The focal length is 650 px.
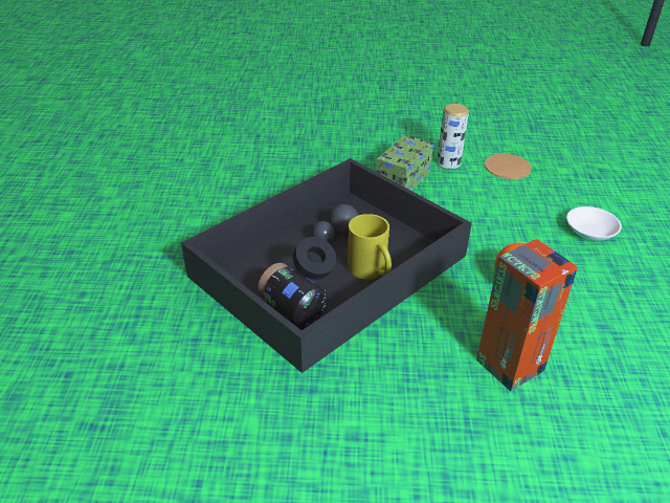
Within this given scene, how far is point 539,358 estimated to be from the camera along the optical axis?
3.068 feet

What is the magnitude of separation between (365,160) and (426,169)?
0.14 metres

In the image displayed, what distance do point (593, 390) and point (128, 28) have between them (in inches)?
69.19

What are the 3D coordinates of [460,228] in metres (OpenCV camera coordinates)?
(0.216, -0.039, 1.120)

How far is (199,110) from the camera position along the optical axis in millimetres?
1617

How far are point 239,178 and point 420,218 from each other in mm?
408

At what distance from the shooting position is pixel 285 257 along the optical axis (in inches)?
45.99

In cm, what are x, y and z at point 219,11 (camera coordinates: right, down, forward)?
(-38.9, -80.9, 218.3)

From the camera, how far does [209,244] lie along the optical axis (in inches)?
43.98

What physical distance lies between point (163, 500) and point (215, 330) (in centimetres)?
29.1

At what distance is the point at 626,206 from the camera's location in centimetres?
130.9

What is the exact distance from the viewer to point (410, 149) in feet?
4.38

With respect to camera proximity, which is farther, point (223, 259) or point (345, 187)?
point (345, 187)

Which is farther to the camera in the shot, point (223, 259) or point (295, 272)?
point (223, 259)

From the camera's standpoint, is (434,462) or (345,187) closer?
(434,462)

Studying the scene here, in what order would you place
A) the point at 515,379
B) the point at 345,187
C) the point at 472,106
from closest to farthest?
1. the point at 515,379
2. the point at 345,187
3. the point at 472,106

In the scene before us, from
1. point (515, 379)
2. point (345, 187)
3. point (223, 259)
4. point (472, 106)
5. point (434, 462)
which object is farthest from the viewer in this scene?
point (472, 106)

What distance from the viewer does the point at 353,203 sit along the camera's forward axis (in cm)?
130.2

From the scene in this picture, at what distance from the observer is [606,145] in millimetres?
1504

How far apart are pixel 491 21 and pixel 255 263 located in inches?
55.60

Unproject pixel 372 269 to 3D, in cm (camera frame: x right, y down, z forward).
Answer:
(6.4, 3.1, 111.1)

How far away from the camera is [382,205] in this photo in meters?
1.27

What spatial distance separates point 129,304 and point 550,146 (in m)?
0.99
